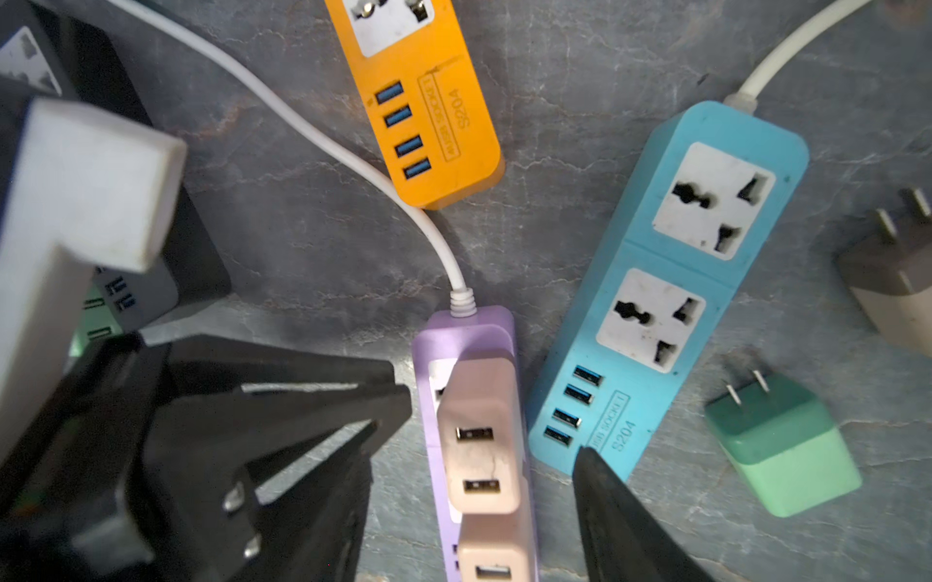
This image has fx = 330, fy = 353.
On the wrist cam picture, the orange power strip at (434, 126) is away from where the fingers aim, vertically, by eight centimetres up.
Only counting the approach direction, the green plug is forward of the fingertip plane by three centimetres.
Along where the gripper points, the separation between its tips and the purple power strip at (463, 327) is six centimetres.
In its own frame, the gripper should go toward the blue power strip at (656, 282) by eight centimetres to the right and three centimetres up.
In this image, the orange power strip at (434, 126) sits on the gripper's left.
